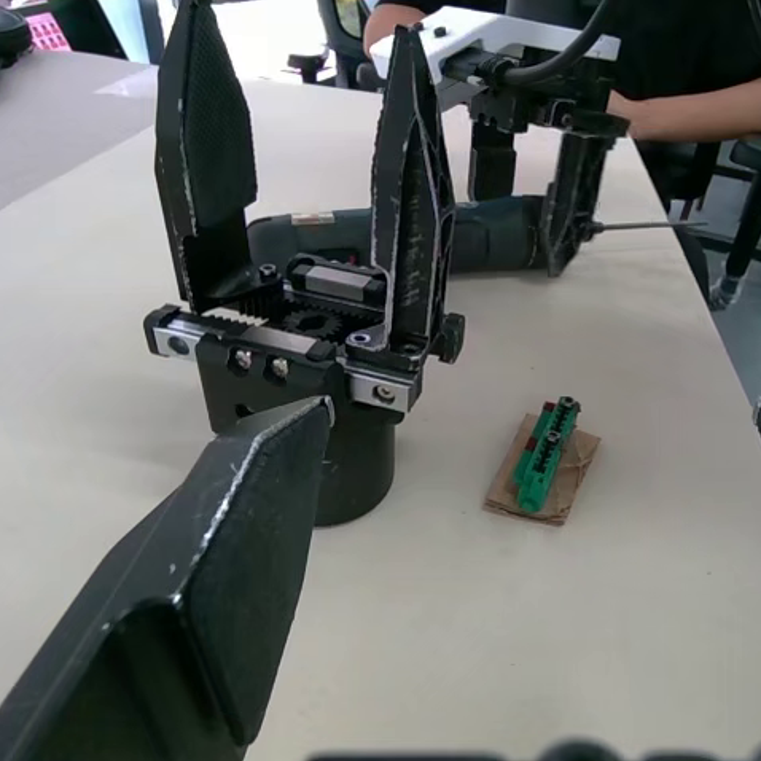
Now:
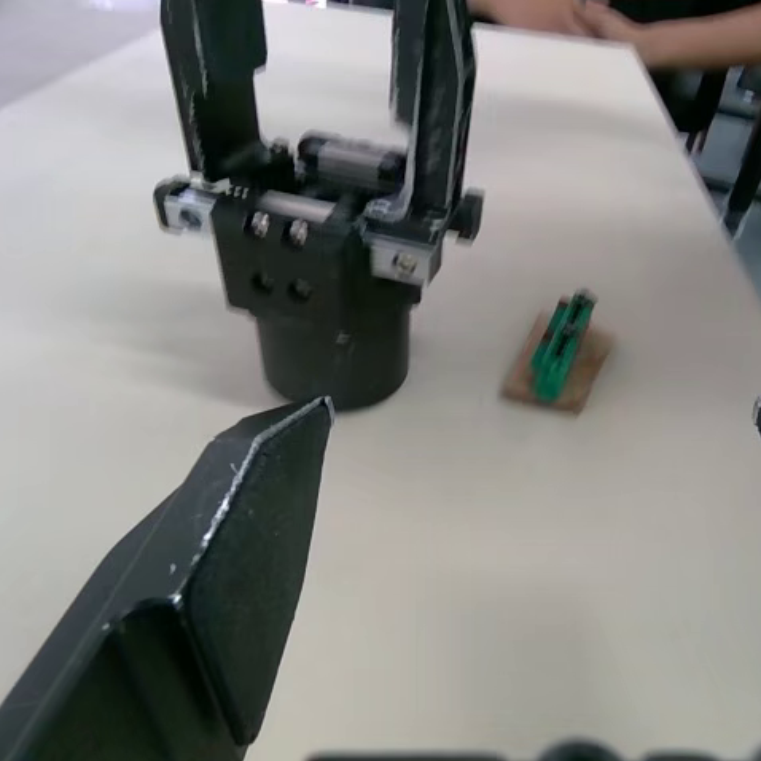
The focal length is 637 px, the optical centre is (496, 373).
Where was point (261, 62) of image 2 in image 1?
[251, 199]
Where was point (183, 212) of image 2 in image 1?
[172, 339]
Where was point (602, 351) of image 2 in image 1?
[587, 455]
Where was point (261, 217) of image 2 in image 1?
[245, 350]
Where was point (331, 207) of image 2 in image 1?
[313, 339]
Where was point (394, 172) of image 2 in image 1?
[378, 294]
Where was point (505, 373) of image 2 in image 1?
[489, 481]
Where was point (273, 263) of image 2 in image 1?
[255, 394]
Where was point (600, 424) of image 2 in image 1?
[583, 536]
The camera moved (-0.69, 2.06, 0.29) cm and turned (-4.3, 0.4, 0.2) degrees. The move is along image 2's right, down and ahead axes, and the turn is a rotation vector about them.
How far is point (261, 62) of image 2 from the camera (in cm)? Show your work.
Match in image 1: (251, 199)
Lens distortion: small
With the camera's turn undone = (251, 199) rotated by (4.3, -0.4, -0.2) degrees = (239, 147)
Shift in y = 147 − 62 = 85 px
Pixels from centre = 147 − 373 = -226 px
Depth = (focal length × move down − pixels from centre × move ahead) ÷ shift = (637 × 2.06 − (-226) × 0.29) ÷ 85 = (1312.22 − (-65.54)) ÷ 85 = 1377.76 ÷ 85 = 16.2 cm
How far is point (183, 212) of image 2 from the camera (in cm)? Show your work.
Match in image 1: (172, 339)
Lens distortion: small
With the camera's turn undone = (172, 339) rotated by (4.3, -0.4, -0.2) degrees = (164, 292)
Shift in y = 292 − 212 = 80 px
Pixels from centre = 292 − 373 = -81 px
Depth = (focal length × move down − pixels from centre × move ahead) ÷ shift = (637 × 2.06 − (-81) × 0.29) ÷ 80 = (1312.22 − (-23.49)) ÷ 80 = 1335.71 ÷ 80 = 16.7 cm
